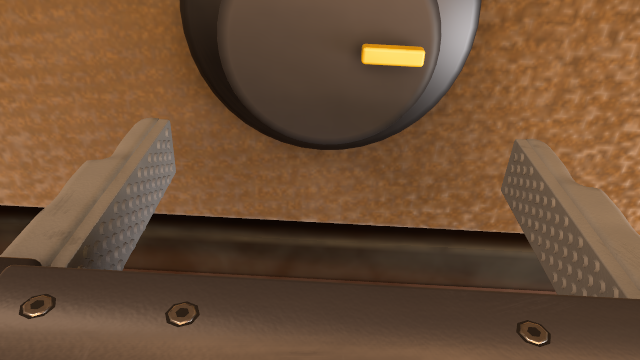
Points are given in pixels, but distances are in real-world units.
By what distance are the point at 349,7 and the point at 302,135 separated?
4.3 centimetres

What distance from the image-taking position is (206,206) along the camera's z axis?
0.770 feet

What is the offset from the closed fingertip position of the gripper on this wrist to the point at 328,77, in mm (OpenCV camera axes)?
(-4, -23, -12)

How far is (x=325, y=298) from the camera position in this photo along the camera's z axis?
0.075 m

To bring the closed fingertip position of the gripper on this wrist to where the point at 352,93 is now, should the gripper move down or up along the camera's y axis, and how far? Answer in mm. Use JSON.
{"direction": "up", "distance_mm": 19}

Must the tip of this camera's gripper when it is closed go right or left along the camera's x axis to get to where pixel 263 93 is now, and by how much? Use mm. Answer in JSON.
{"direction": "left", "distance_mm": 25}

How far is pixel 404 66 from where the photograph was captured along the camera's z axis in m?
0.149

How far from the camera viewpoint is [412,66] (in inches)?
5.61

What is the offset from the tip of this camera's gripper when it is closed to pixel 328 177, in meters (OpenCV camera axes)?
(-0.003, 0.007, 0.061)

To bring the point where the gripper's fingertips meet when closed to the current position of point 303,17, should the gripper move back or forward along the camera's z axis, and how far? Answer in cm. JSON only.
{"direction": "back", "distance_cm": 2.1}

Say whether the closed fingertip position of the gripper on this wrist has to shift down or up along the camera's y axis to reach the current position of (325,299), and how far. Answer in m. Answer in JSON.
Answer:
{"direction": "down", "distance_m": 0.026}

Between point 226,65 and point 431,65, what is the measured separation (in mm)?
63

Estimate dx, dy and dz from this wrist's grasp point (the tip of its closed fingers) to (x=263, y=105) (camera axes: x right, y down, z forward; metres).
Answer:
(-0.025, -0.016, -0.007)

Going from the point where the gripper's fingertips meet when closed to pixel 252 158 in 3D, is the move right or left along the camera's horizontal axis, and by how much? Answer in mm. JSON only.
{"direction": "left", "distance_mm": 37}

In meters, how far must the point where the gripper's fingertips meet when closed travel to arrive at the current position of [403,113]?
0.025

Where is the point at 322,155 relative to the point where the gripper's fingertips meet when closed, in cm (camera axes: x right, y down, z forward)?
(-0.6, -0.3, 5.5)

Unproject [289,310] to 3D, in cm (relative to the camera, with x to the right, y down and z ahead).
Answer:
(-0.4, 1.9, 7.2)

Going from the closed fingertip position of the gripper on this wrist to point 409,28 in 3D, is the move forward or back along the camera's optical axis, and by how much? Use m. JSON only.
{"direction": "back", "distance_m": 0.020}

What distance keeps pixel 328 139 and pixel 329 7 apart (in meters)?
0.042

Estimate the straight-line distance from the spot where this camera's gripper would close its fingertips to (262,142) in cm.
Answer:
6.2
